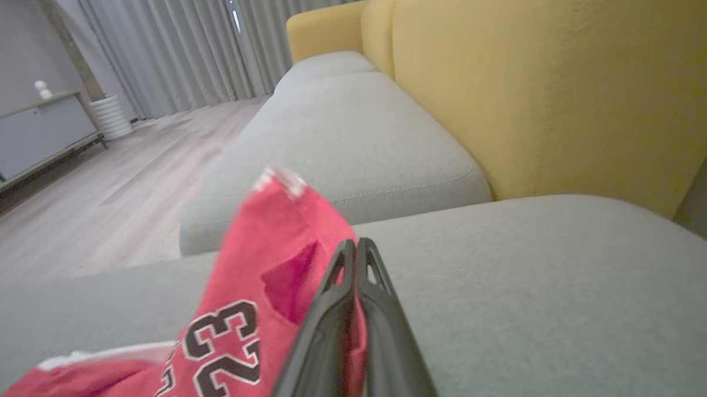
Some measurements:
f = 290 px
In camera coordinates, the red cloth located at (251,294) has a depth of 0.126m.
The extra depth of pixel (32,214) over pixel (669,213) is 1.076m.
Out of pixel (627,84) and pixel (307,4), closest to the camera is pixel (627,84).
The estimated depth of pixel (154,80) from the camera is 3.176m.
